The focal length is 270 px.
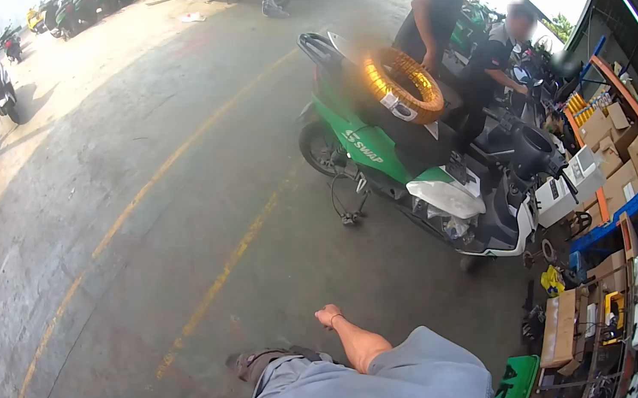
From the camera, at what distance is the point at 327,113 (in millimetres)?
1220

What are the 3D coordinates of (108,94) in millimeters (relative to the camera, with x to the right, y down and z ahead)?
(-2100, -1108, 1906)

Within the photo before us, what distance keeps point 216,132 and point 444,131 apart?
5.366 ft

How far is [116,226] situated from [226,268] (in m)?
0.867

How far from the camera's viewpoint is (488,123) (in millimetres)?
2365

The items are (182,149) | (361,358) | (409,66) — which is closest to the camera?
(361,358)

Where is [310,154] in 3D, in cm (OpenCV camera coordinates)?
(-5.3, -28.4, 165.8)

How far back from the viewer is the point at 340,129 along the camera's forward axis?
122.8 cm

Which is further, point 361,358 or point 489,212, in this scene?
point 489,212

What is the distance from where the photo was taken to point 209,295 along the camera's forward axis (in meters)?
1.336

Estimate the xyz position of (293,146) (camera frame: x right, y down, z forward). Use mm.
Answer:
(-190, -405, 2017)

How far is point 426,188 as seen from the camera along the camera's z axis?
1304mm

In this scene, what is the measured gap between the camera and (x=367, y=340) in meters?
0.471

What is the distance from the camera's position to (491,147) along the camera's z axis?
2195 millimetres

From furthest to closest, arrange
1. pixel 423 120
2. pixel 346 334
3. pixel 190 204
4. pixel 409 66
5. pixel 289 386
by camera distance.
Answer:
pixel 190 204
pixel 409 66
pixel 423 120
pixel 346 334
pixel 289 386

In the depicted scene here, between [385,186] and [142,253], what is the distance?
1.501m

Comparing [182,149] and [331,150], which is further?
[182,149]

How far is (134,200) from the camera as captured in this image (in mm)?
1508

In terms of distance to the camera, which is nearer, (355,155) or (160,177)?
(355,155)

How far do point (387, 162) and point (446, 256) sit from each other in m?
0.812

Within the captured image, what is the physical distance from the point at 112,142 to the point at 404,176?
2159mm

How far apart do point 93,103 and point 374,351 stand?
9.736 ft

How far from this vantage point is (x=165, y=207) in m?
1.521
